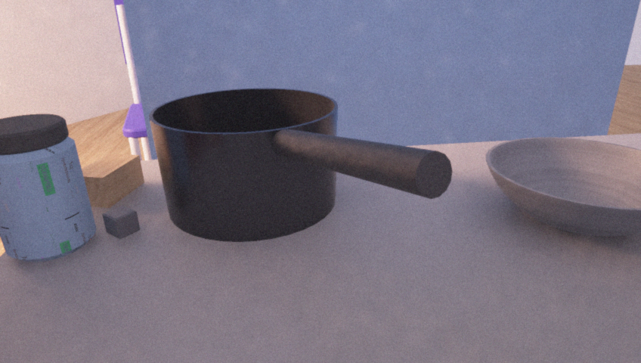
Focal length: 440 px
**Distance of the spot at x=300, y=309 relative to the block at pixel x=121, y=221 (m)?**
Best guess: 0.184 meters.

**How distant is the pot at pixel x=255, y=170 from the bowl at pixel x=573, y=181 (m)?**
Around 0.322 meters.

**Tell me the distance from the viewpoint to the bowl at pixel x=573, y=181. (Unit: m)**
Around 0.448 meters.

